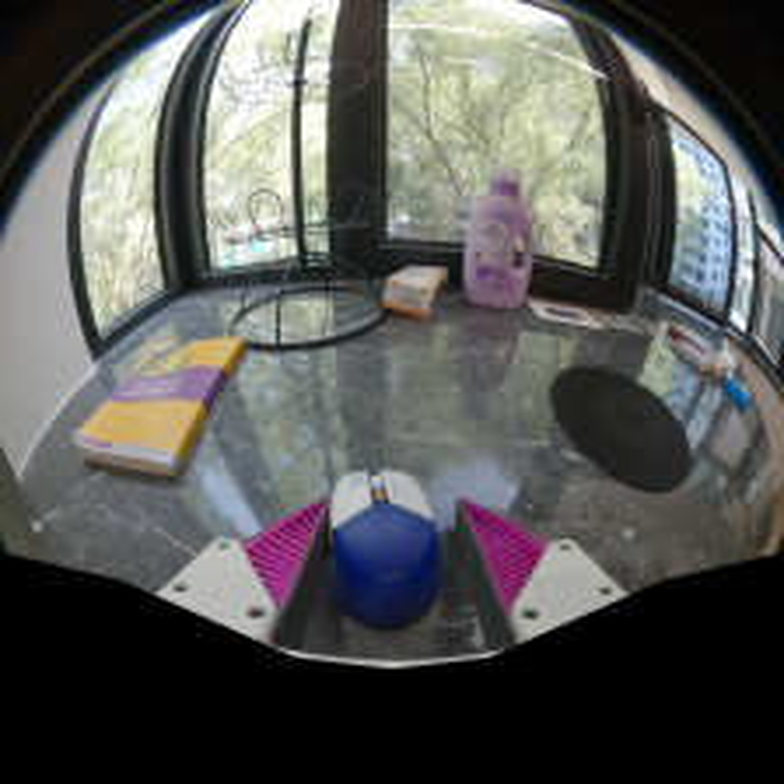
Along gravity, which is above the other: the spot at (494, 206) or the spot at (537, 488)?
the spot at (494, 206)
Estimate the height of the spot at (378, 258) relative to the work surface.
about 0.056 meters
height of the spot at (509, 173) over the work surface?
about 0.256 meters
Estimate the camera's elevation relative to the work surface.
about 0.186 meters
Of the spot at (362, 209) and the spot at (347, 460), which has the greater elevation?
the spot at (362, 209)
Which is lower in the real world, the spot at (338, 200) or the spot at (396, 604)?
the spot at (396, 604)
